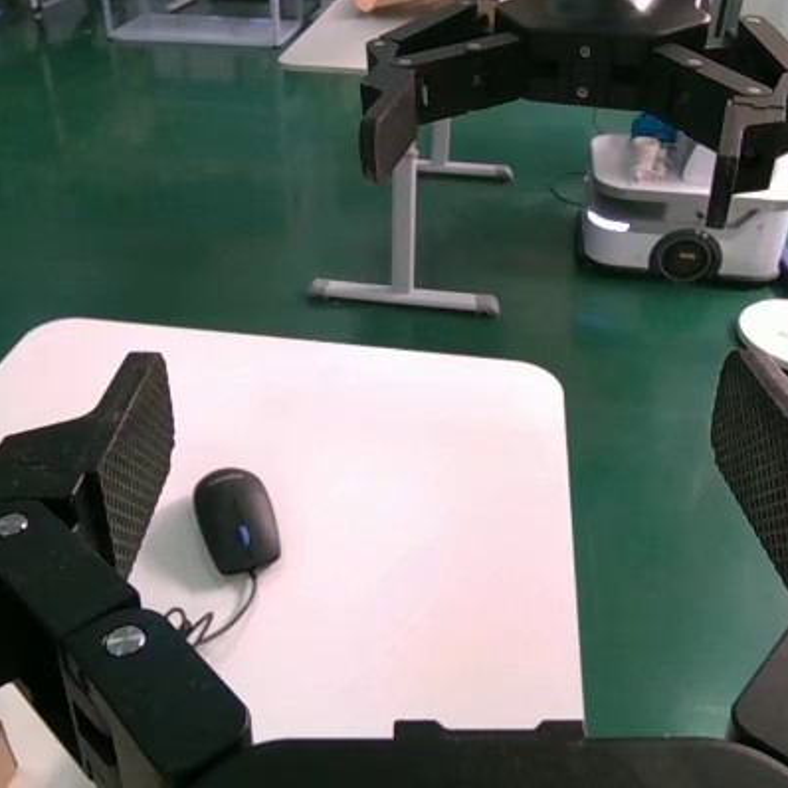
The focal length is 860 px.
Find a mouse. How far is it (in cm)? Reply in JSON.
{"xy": [232, 499], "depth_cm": 64.5}
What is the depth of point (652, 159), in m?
2.231
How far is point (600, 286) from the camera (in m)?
2.240
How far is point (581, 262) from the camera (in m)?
2.343
